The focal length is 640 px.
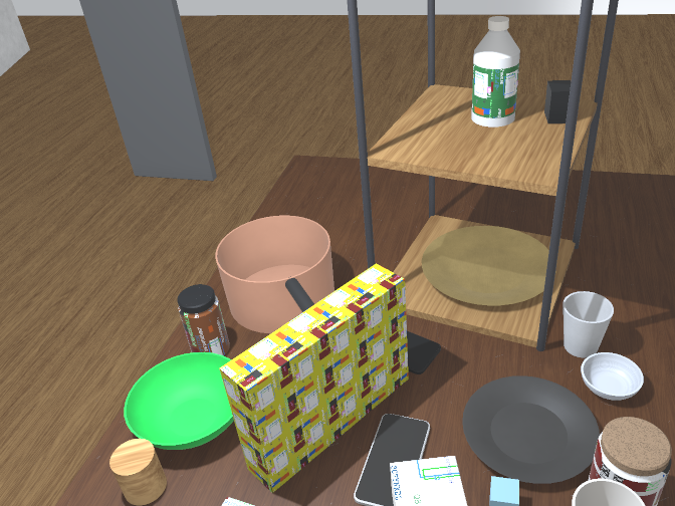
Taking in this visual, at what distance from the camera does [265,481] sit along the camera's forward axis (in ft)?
2.78

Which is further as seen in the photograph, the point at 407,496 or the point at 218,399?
the point at 218,399

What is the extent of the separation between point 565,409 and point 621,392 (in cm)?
9.6

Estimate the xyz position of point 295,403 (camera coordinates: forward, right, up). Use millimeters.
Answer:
(807, -53, -190)

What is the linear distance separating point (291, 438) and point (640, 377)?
1.673ft

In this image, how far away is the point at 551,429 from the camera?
88.4 cm

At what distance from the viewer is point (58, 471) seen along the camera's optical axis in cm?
179.2

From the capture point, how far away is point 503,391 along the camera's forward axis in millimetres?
936

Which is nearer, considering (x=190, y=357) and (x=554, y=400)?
(x=554, y=400)

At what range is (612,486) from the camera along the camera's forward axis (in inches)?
28.05

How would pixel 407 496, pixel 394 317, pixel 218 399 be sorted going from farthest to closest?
1. pixel 218 399
2. pixel 394 317
3. pixel 407 496

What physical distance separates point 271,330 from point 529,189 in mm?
495

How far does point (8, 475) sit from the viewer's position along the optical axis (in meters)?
1.80

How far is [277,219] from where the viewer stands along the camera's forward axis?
1194 millimetres

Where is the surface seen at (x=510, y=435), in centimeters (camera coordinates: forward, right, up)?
(88.2, 24.2, -25.4)

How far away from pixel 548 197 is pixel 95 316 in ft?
5.49

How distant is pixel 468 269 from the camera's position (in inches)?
45.95

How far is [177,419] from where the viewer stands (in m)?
0.96

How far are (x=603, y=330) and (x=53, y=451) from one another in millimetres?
1576

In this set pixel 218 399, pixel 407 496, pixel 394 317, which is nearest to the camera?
pixel 407 496

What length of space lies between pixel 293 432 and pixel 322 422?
0.175 ft

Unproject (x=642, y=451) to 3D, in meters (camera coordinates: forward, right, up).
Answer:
(0.713, 0.345, -0.225)
